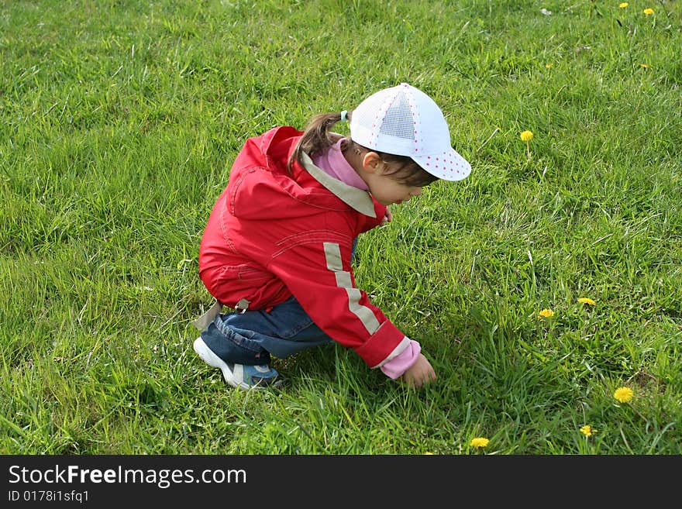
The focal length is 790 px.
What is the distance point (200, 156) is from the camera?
364 centimetres

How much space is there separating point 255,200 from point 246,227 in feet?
0.40

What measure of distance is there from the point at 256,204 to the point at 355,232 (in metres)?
0.34

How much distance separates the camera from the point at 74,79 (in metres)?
4.31

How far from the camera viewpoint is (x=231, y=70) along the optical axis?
4.30m

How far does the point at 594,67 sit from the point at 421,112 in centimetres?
224

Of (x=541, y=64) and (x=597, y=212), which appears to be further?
(x=541, y=64)

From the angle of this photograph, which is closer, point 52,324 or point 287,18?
point 52,324

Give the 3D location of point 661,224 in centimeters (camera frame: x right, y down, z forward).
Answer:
(126, -12, 312)

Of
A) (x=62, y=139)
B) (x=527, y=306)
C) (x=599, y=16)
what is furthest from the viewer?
(x=599, y=16)

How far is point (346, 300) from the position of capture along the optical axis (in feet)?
7.65

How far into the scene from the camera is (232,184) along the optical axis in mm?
2518

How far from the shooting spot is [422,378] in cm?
245

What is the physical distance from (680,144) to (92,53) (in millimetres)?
3189

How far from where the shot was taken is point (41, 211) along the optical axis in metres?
3.32

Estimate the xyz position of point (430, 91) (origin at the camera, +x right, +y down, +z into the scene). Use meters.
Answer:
(0.46, -0.85, 4.10)

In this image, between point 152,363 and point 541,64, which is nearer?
point 152,363

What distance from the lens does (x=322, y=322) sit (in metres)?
2.36

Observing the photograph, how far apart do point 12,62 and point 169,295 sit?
7.39 ft

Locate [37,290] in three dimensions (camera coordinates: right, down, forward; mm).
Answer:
(-1128, 135, 2939)

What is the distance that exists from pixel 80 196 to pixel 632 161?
2401 millimetres

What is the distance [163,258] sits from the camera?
315 cm
